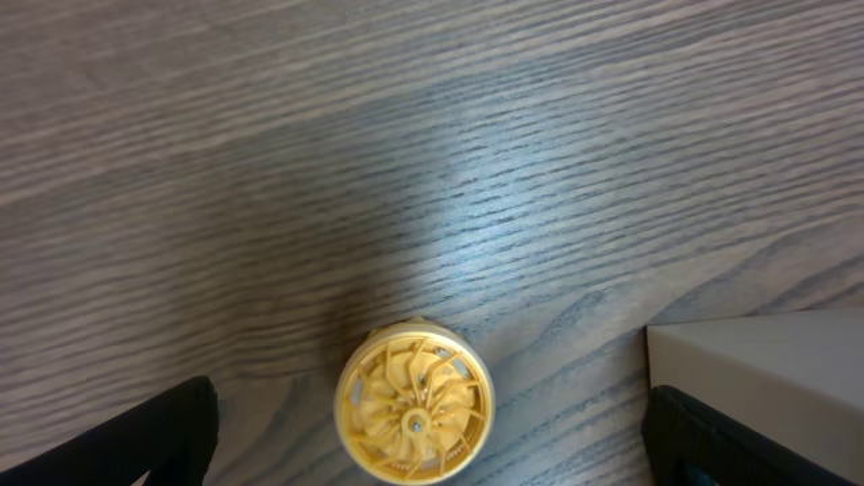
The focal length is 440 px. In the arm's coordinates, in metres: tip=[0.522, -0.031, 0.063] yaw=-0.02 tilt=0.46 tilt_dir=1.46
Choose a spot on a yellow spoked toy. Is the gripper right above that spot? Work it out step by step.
Yellow spoked toy: pixel (415, 393)
Where the gripper would land: (424, 349)
Error right in the image ~ -0.003 m
Error up in the image ~ -0.014 m
Image right, in the arm's axes = (cos(yaw), sin(yaw)) = (cos(-0.02), sin(-0.02)) = (1.000, -0.020)
Image up, in the arm's axes = (-sin(yaw), cos(yaw)) = (0.020, 1.000)
Move = error right * image right + error up * image up = -0.003 * (1.000, -0.020) + (-0.014) * (0.020, 1.000) = (-0.003, -0.014) m
New position = tip + move = (0.522, -0.031) + (-0.003, -0.014) = (0.519, -0.045) m
Length of the move = sqrt((-0.003)**2 + (-0.014)**2) = 0.014 m
Lined up (within 0.02 m)? 0.014 < 0.02, so yes
